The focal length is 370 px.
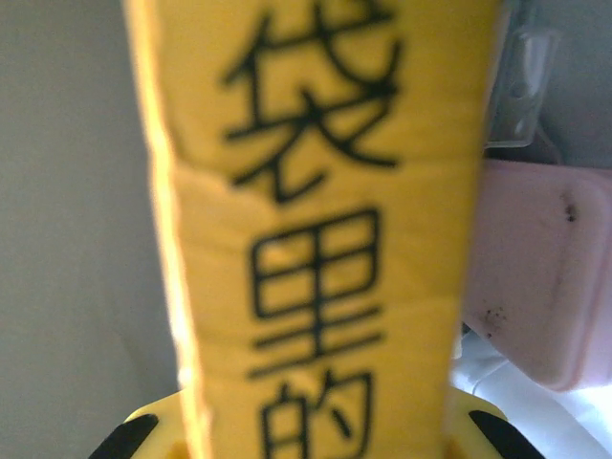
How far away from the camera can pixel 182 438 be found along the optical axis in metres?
0.057

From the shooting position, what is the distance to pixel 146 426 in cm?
6.0

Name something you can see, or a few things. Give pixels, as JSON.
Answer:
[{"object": "orange book", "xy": [325, 239]}]

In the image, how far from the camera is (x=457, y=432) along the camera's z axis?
57 mm

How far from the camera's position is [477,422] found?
2.34 inches
